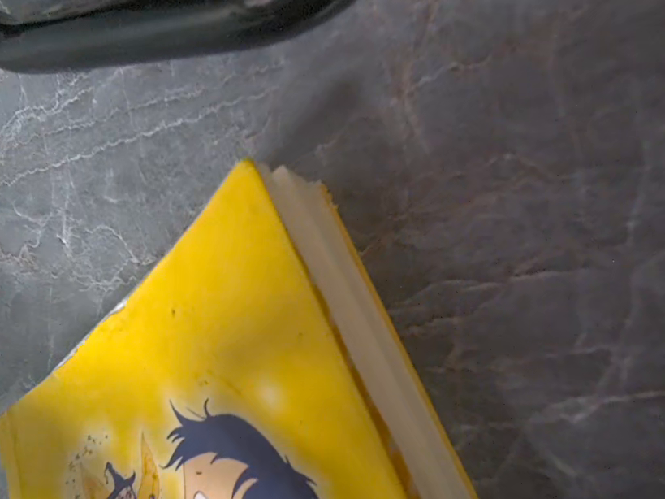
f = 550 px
<question>What's the depth to point 151,87?</question>
<answer>approximately 7in</answer>
<question>Given 10in, is point 281,227 nearer the camera than that? (yes/no)</question>
<answer>yes</answer>
<question>How much is the distance from point 657,168 to point 215,373?</question>
<answer>approximately 3in</answer>
